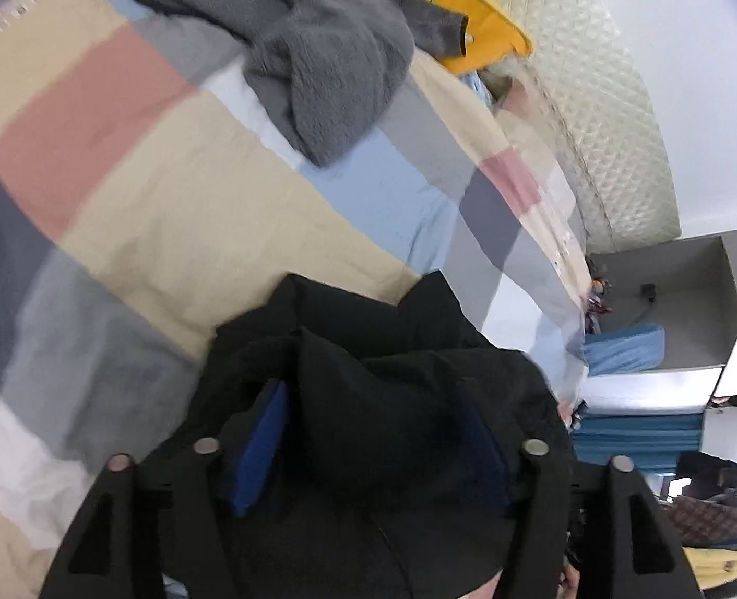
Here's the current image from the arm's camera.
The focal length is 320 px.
1. Does the gap between the lens and pixel x=252, y=306 exceed 10 cm?
[A] No
[B] Yes
[B]
2. Tell me the distance between the camera and pixel x=584, y=271.
[A] 89 cm
[B] 134 cm
[A]
3. Let me know the depth of pixel x=183, y=356.
[A] 17 cm
[B] 25 cm
[C] 8 cm
[D] 11 cm
[B]
4. What's the depth to the quilted headboard located at x=609, y=129?
[A] 115 cm
[B] 72 cm
[B]
